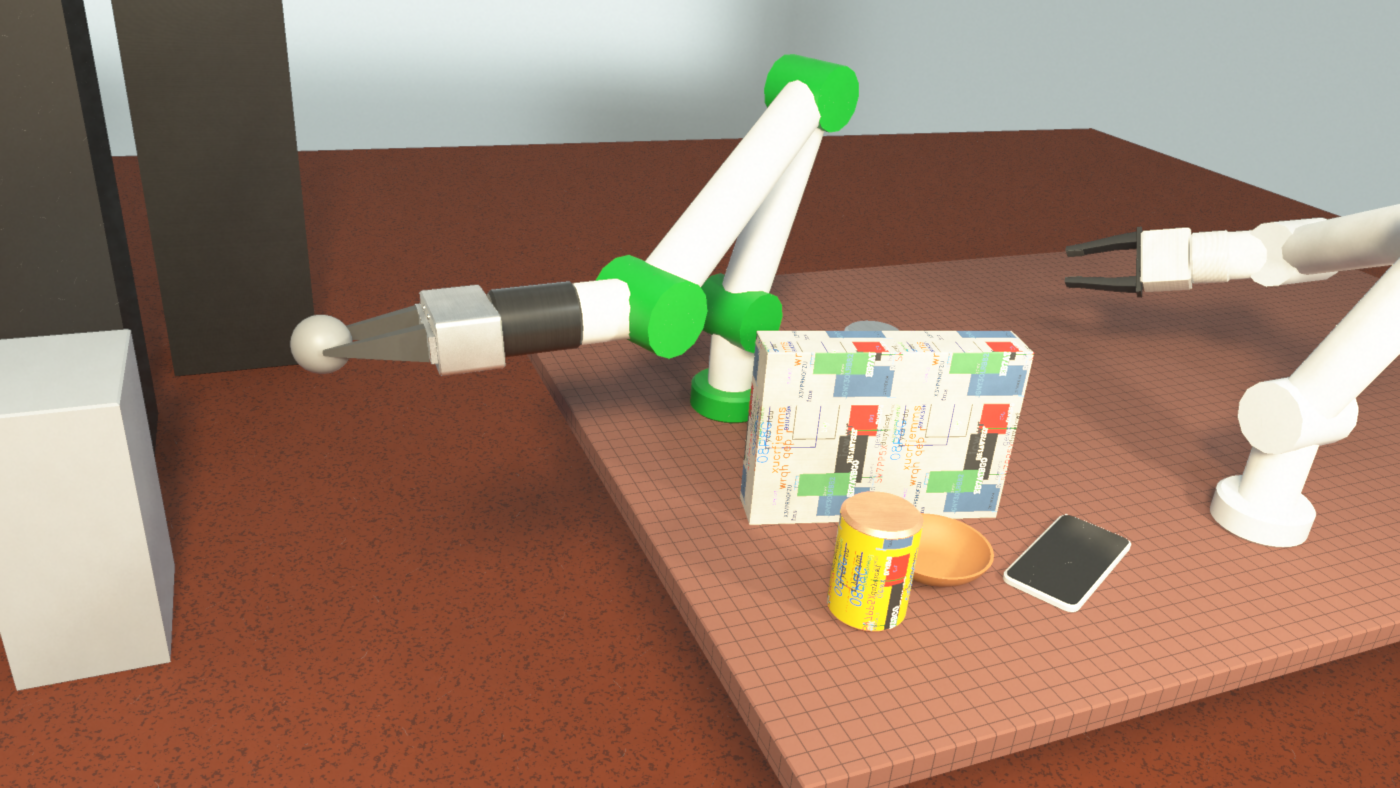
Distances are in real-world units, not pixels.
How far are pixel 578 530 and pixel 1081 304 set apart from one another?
47.59 inches

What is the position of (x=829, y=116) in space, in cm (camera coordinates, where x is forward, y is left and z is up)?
(122.0, -14.8, 31.7)

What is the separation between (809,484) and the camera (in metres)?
1.107

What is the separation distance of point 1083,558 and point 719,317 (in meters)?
0.485

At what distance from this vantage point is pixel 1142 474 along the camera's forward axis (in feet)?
4.178

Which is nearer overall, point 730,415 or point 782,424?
point 782,424

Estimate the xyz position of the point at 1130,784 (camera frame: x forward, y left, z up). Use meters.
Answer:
(1.853, -0.747, -0.678)

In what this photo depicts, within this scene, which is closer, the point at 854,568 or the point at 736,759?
the point at 854,568

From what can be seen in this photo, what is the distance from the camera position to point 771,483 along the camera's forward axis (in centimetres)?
109.9

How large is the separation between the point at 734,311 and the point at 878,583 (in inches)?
16.65

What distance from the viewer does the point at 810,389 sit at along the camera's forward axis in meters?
1.055

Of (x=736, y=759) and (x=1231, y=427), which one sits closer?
(x=1231, y=427)

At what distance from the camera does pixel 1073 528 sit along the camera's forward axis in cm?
114.1

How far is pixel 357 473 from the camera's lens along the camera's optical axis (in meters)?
2.573

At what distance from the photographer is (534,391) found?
302.1 cm

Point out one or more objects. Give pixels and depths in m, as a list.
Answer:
- box (881, 421): 1.085 m
- phone (1067, 562): 1.083 m

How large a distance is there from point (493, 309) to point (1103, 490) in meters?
0.741

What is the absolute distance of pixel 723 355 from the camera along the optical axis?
4.257 ft
